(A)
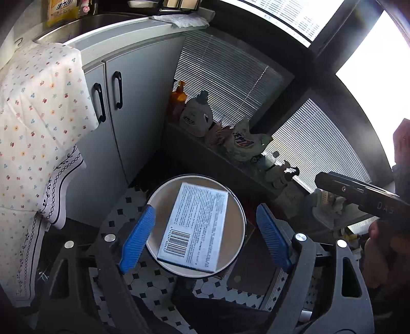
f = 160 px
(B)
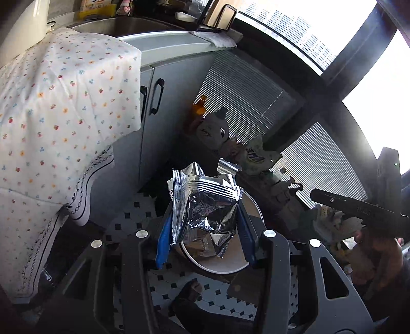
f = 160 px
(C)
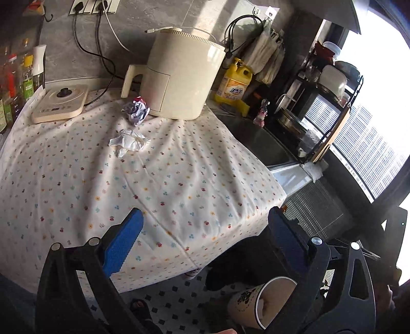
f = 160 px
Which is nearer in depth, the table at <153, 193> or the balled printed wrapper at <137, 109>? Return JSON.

{"value": "table"}

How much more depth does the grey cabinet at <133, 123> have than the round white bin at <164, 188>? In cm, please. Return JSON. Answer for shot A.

{"value_cm": 17.8}

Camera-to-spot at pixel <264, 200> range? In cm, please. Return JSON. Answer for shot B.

{"value_cm": 91.8}

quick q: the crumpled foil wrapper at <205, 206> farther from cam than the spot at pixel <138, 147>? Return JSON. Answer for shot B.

{"value": false}

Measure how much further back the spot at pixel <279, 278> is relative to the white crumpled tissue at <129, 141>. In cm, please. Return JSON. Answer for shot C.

{"value_cm": 13.5}

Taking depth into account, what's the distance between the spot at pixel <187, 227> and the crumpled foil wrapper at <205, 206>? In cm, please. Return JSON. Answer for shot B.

{"value_cm": 2.0}

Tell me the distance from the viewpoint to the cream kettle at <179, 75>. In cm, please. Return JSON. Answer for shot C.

{"value_cm": 35.4}

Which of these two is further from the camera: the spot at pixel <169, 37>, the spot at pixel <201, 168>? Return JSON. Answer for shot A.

{"value": "spot at pixel <201, 168>"}

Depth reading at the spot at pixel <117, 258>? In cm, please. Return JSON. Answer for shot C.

{"value_cm": 6.7}

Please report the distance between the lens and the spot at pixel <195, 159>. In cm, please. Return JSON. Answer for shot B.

{"value_cm": 99.2}

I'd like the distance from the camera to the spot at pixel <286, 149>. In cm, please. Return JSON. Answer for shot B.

{"value_cm": 77.3}

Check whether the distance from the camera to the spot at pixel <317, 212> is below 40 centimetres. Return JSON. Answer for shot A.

{"value": false}

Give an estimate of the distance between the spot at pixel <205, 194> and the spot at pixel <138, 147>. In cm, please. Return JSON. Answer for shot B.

{"value_cm": 47.9}

